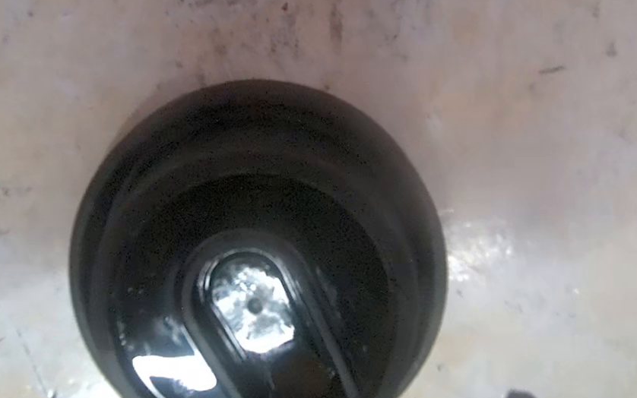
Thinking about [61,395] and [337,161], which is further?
[61,395]

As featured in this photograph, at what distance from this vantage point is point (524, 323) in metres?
0.141

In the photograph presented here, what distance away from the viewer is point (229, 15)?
0.367ft

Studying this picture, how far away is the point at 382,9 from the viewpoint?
114mm

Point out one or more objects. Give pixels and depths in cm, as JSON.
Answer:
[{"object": "black lid", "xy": [257, 273], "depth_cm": 11.0}]

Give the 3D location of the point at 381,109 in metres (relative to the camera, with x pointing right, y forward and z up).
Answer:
(0.014, 0.121, 0.020)

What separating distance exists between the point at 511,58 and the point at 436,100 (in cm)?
1.9

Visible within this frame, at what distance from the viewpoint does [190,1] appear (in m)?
0.110

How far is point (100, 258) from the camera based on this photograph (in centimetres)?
11.1

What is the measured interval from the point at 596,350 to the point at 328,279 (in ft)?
0.265

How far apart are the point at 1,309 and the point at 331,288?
8.8 centimetres

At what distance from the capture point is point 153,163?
0.354 ft

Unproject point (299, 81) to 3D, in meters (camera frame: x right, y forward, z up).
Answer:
(-0.005, 0.117, 0.026)

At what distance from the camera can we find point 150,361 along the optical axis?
11.5 centimetres

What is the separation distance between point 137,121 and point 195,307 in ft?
0.141

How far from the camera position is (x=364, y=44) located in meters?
0.116

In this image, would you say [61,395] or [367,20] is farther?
[61,395]
